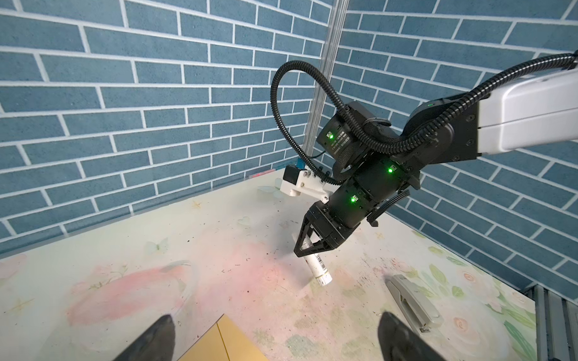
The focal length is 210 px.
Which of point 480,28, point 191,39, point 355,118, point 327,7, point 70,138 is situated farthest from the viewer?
point 327,7

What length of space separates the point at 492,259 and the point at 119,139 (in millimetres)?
941

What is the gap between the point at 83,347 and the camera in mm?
257

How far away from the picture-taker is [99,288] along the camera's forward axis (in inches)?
12.83

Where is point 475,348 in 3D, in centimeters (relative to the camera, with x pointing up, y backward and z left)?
(-27.8, -37.7, -32.9)

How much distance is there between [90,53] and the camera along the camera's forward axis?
1.145 feet

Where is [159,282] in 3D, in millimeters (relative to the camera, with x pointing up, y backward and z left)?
(-171, -354, 234)

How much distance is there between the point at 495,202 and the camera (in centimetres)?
56.2

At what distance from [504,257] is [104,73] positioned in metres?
0.966

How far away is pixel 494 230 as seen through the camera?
1.877 feet

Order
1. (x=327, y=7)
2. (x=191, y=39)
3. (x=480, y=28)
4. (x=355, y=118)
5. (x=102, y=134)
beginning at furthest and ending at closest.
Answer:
(x=327, y=7)
(x=480, y=28)
(x=191, y=39)
(x=102, y=134)
(x=355, y=118)

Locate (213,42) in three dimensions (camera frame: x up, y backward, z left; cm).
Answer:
(28.0, -48.2, 16.8)

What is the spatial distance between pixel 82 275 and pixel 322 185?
44.3cm

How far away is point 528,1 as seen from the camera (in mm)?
472

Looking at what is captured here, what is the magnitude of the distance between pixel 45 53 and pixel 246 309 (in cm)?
48.9

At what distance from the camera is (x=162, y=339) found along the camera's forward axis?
74 mm

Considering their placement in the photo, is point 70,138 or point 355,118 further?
point 70,138

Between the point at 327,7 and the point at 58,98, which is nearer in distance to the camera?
the point at 58,98

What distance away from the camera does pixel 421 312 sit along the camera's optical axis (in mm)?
371

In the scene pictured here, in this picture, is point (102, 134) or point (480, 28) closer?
point (102, 134)

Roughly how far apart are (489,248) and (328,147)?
585mm

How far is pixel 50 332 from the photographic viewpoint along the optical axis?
262 millimetres

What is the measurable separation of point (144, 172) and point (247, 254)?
0.306 metres
